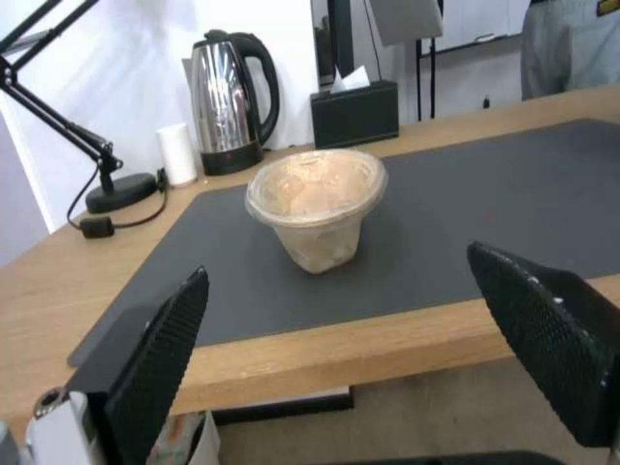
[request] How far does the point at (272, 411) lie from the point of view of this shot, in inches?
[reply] 46.0
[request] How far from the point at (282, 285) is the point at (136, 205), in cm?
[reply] 49.6
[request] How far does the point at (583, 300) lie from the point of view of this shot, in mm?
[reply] 81
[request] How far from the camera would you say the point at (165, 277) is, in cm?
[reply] 37.5
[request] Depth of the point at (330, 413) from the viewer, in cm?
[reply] 115.3
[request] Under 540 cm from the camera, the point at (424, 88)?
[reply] Yes.
